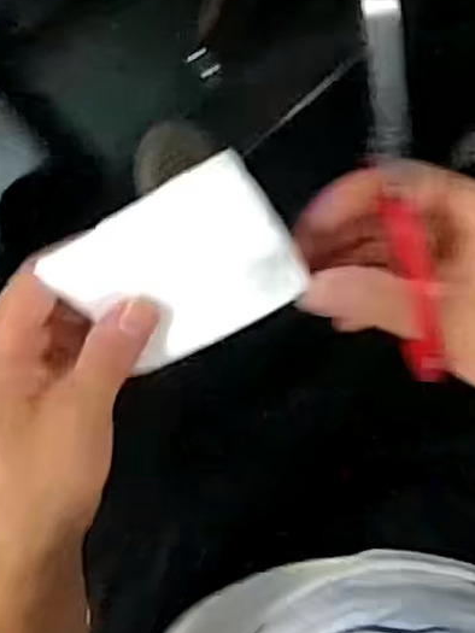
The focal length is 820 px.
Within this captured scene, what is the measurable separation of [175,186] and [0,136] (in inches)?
36.45

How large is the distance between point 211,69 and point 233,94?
0.177 ft

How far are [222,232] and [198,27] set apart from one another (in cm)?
100.9

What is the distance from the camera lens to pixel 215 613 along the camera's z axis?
0.555 m

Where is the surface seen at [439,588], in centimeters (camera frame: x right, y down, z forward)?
(12.0, 16.2, 51.5)

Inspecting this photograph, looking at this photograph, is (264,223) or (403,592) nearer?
(264,223)

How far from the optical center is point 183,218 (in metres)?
0.365

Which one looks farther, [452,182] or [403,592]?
[403,592]

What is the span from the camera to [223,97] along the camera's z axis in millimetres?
1324

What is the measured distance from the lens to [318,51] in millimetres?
1273

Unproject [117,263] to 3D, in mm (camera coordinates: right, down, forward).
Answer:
(-56, -25, 377)

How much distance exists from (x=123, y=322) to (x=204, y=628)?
10.53 inches

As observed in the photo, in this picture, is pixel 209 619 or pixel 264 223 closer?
pixel 264 223

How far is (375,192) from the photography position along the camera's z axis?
1.232ft

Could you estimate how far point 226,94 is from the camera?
132.2 centimetres

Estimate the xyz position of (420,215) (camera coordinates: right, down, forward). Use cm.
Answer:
(8.1, -4.6, 37.3)

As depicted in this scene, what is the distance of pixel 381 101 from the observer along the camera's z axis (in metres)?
0.317

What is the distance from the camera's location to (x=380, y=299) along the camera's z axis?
1.168 ft

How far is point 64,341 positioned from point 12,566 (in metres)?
0.104

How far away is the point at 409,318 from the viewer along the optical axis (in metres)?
0.357

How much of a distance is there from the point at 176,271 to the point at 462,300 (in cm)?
12.8
